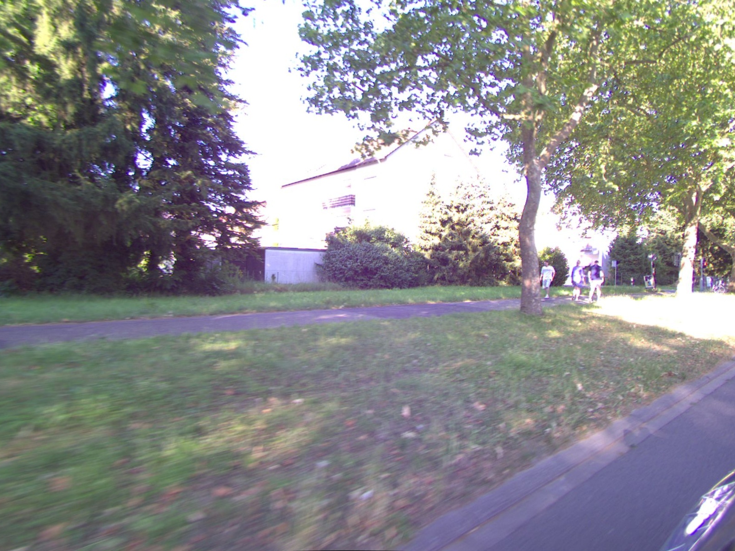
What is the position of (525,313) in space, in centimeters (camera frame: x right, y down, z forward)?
(397, 93, 1169)

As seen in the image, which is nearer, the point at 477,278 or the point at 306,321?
the point at 306,321

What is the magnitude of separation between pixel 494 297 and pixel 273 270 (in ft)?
48.9

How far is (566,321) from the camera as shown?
1099cm

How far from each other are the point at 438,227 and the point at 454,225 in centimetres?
309

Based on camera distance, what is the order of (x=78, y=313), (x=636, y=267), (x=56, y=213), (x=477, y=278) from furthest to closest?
(x=636, y=267), (x=477, y=278), (x=56, y=213), (x=78, y=313)

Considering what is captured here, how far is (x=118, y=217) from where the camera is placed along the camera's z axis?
14.3m

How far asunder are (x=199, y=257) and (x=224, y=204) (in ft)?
12.5

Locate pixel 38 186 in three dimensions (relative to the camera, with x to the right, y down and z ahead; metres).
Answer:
(-9.95, -2.61, 13.41)

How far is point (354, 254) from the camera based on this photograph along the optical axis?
90.2 feet

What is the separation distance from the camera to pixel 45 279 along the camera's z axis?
656 inches

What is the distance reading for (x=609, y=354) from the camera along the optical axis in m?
7.53

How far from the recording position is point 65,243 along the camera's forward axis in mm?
17184

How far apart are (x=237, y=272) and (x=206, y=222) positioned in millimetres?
5014

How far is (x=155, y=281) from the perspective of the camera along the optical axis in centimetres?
1991

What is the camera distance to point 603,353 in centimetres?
753

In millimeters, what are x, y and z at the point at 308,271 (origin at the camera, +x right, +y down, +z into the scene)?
(-3909, -282, 30261)

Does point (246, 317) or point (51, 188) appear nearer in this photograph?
point (246, 317)

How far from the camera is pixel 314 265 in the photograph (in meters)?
30.5

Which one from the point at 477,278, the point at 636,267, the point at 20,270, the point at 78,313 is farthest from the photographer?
the point at 636,267

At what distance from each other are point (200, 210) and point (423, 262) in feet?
62.9

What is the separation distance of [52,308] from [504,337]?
10610mm

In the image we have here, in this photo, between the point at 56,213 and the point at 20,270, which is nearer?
the point at 56,213
